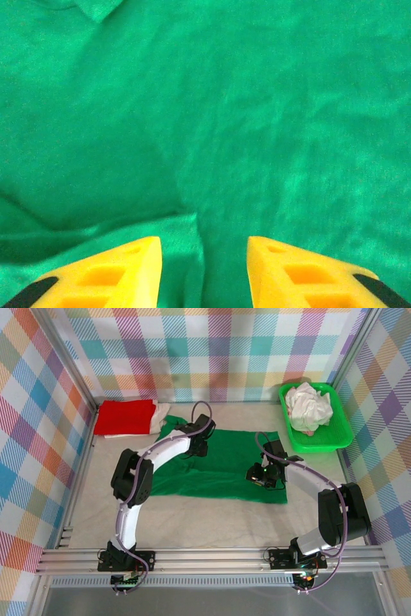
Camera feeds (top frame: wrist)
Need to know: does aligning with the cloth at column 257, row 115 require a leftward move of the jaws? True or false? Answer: False.
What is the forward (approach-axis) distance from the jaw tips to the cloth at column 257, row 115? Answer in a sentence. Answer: For the fingertips to be even with the cloth at column 257, row 115, the arm must advance 7.5 centimeters.
